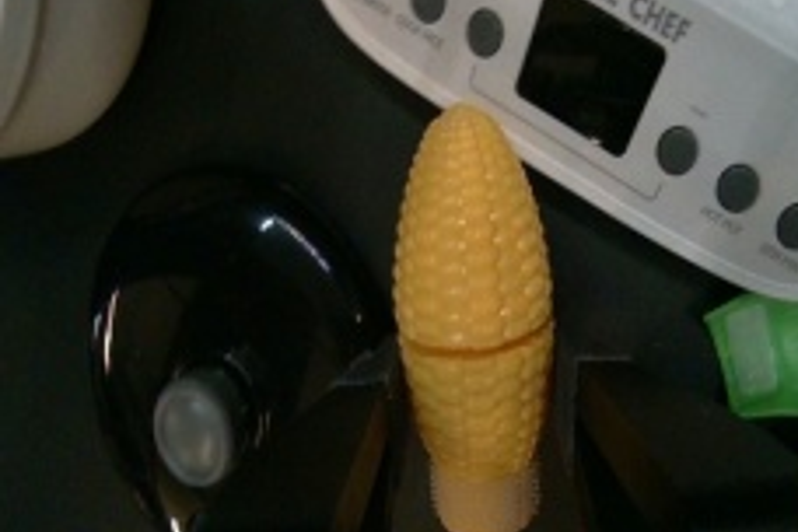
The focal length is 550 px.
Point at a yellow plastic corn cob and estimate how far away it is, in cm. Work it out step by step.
Pixel: (474, 316)
Edges: (400, 323), (551, 323)
Size in the image = 551 - 400 = 151 px
Real size: about 3.3 cm
Distance = focal length * real size / size in the image = 550 * 3.3 / 151 = 12.0 cm
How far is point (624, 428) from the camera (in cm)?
9.2
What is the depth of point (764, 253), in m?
0.116
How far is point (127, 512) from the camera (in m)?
0.229
